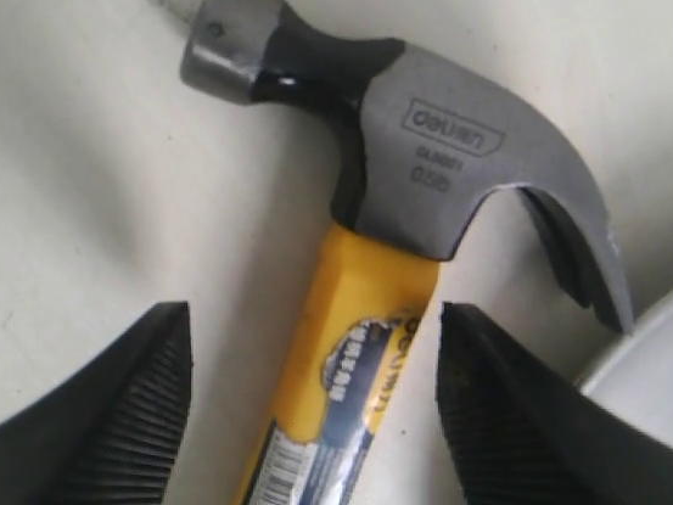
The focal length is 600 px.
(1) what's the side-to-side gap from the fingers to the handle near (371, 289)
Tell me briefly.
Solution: Maybe 1.0 centimeters right.
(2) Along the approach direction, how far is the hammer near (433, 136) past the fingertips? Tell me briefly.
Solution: Still 0.9 centimeters.
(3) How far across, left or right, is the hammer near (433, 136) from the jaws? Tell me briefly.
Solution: 2.1 centimeters right, roughly.
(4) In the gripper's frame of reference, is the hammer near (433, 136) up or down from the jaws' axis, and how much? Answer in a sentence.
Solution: Move the gripper 4.1 centimeters up.
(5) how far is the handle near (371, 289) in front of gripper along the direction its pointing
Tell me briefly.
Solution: Approx. 0.5 centimeters.
